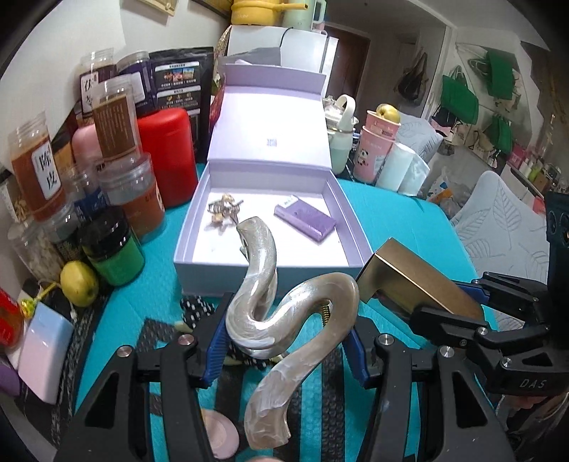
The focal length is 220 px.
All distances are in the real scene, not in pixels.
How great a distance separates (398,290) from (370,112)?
476mm

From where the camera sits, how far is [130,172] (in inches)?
8.26

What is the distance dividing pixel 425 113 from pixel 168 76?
2012 millimetres

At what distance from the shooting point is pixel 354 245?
0.287 m

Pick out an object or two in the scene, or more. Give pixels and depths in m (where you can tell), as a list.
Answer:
- small gold clip (224, 210): 0.303 m
- open lilac box (314, 257): 0.300 m
- purple packet (306, 220): 0.327 m
- roll (395, 171): 0.458 m
- red canister (167, 156): 0.272 m
- yellow-green fruit (78, 283)

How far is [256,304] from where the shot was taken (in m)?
0.096

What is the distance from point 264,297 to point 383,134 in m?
0.471

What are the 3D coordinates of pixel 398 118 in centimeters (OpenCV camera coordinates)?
(26.2, -27.7, 38.8)

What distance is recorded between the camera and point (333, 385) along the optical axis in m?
0.182

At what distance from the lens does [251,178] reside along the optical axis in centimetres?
37.5

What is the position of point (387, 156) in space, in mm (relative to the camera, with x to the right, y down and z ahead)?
(250, -202, 452)

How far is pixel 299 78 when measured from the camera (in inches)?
15.27

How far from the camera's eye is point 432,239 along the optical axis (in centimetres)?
38.1

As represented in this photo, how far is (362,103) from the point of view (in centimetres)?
276.4

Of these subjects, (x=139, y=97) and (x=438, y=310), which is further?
(x=139, y=97)

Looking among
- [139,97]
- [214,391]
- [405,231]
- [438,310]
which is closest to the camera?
[438,310]

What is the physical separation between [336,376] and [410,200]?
445mm

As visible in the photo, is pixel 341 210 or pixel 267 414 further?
pixel 341 210
